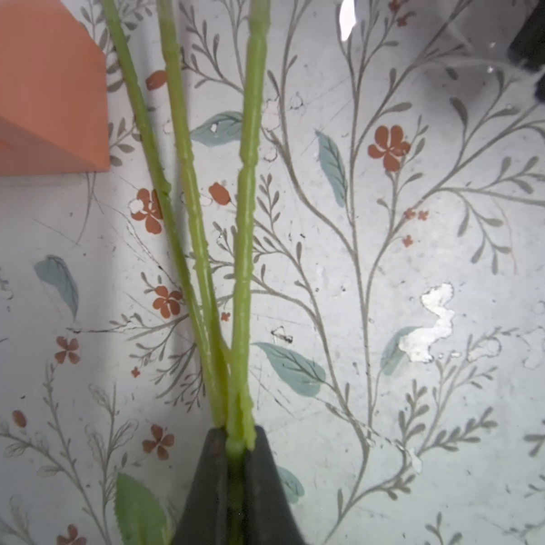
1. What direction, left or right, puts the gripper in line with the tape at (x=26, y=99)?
left
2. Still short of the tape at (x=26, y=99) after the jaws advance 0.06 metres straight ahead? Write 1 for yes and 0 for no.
0
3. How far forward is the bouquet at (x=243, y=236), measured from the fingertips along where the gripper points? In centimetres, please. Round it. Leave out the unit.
5
